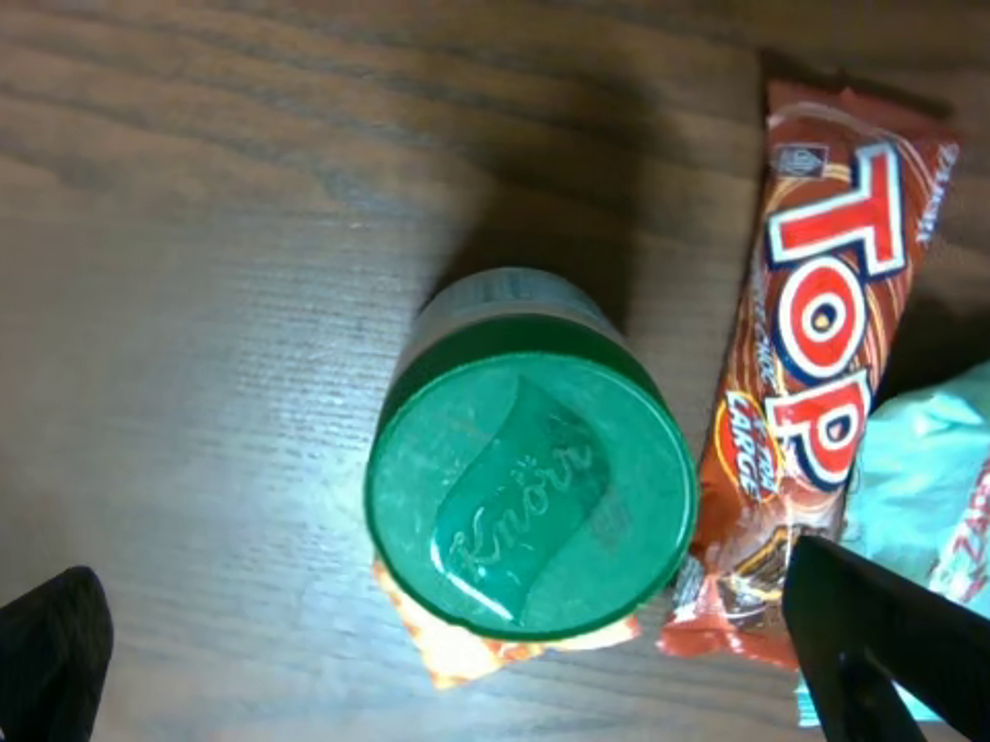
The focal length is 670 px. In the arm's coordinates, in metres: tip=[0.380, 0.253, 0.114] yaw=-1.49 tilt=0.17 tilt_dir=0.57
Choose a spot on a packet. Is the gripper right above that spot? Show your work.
Packet: at (863, 155)
Where the gripper would land: (444, 496)
Error right in the image ≈ 0.099 m
Error up in the image ≈ 0.066 m
Image right, in the arm's axes = (cos(yaw), sin(yaw)) = (cos(-1.49), sin(-1.49)) = (0.081, -0.997)
Image up, in the arm's axes = (-sin(yaw), cos(yaw)) = (0.997, 0.081)
Move = error right · image right + error up · image up = 0.099 · (0.081, -0.997) + 0.066 · (0.997, 0.081) = (0.074, -0.093) m
Target = tip + move = (0.380, 0.253) + (0.074, -0.093) = (0.454, 0.160) m
Distance to move = √(0.074² + (-0.093)²) = 0.119 m
Lined up (within 0.02 m)? 0.119 ≥ 0.02, so no
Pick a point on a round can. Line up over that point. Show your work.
Round can: at (533, 475)
Where the gripper would land: (444, 496)
Error right in the image ≈ 0.017 m
Error up in the image ≈ 0.006 m
Image right, in the arm's axes = (cos(yaw), sin(yaw)) = (cos(-1.49), sin(-1.49)) = (0.081, -0.997)
Image up, in the arm's axes = (-sin(yaw), cos(yaw)) = (0.997, 0.081)
Move = error right · image right + error up · image up = 0.017 · (0.081, -0.997) + 0.006 · (0.997, 0.081) = (0.007, -0.016) m
Target = tip + move = (0.380, 0.253) + (0.007, -0.016) = (0.387, 0.237) m
Distance to move = √(0.007² + (-0.016)²) = 0.017 m
Already lined up (within 0.02 m)? 0.017 < 0.02, so yes
